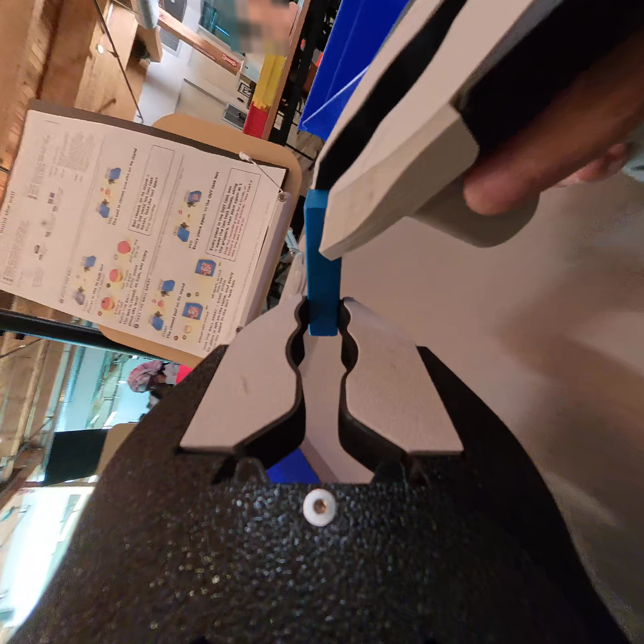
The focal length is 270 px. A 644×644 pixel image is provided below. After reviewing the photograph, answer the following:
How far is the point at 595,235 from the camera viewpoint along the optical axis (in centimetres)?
14.0

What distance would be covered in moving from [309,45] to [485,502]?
2229mm

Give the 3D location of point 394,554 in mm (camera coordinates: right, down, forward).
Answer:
(12, 37, 43)

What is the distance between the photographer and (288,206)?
1.214 feet

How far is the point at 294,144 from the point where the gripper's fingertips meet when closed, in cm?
543.1

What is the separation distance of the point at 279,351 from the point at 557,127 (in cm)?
9.2

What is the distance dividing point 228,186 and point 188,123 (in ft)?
0.358

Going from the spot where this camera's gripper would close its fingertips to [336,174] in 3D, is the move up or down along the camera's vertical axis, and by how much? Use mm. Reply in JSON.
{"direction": "up", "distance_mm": 51}

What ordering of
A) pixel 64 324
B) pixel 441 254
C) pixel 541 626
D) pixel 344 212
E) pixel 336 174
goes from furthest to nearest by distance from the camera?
pixel 64 324, pixel 441 254, pixel 336 174, pixel 344 212, pixel 541 626

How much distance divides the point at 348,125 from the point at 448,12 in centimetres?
4.0

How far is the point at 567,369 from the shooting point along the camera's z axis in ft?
0.445

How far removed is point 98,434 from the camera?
4.999ft

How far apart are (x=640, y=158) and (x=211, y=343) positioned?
0.399 meters

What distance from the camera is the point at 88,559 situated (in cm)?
4.6

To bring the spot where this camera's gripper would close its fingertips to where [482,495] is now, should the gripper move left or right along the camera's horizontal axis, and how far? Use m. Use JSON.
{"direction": "right", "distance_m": 0.033}

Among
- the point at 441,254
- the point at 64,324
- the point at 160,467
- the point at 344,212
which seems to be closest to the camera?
the point at 160,467

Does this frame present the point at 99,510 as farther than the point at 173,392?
No

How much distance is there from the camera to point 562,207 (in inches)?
6.20

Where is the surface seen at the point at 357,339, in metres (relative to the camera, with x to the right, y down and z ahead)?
(0.013, 0.006, 0.096)

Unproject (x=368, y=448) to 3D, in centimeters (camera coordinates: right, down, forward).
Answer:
(1.2, 3.2, 6.9)

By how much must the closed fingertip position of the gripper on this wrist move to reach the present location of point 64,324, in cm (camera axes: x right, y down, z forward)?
(-61.9, 1.7, 50.7)

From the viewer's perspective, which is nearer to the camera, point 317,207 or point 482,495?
point 482,495

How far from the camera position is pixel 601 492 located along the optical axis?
115 mm

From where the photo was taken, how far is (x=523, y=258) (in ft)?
0.553

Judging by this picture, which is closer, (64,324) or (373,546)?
(373,546)

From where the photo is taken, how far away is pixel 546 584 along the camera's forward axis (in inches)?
1.59

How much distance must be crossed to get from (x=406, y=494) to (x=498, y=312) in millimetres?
162
